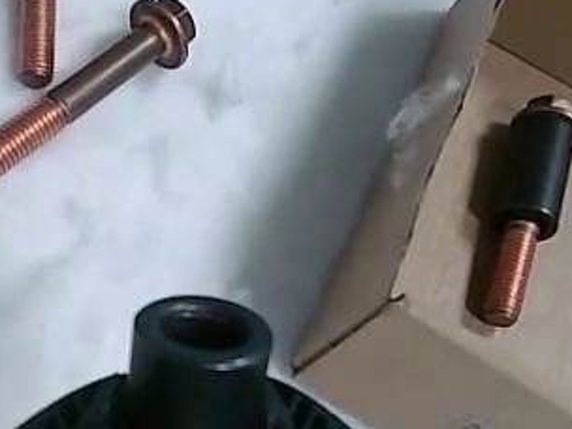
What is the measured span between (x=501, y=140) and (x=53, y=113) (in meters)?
0.140

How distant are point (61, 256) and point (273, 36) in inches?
3.93

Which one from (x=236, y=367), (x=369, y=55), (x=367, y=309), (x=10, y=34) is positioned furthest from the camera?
(x=369, y=55)

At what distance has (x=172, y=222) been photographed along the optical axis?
21.5 centimetres

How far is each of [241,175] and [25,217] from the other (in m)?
0.060

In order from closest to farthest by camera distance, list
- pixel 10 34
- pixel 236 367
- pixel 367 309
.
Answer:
pixel 236 367, pixel 367 309, pixel 10 34

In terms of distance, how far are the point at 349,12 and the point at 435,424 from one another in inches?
5.32

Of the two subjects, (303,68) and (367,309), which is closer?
(367,309)

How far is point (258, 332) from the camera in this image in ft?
0.400

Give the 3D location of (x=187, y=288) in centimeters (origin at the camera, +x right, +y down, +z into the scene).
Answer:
(-2.4, 1.8, 20.8)

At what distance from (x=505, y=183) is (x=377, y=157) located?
0.037m

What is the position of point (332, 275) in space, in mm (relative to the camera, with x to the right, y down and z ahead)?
(12, 16, 226)

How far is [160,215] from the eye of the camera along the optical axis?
21.5 centimetres

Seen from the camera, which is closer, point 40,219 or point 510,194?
point 40,219

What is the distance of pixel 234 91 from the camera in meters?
0.243

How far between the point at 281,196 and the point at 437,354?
71 mm

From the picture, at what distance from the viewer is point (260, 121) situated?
0.242m

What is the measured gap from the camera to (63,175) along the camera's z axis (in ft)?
0.684

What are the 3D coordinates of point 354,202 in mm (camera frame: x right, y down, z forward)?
(19, -3, 241)

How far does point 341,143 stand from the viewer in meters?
0.250

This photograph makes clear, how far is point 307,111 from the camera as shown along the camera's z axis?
0.251 m

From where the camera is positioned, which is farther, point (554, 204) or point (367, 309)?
point (554, 204)

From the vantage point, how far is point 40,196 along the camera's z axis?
0.204 m
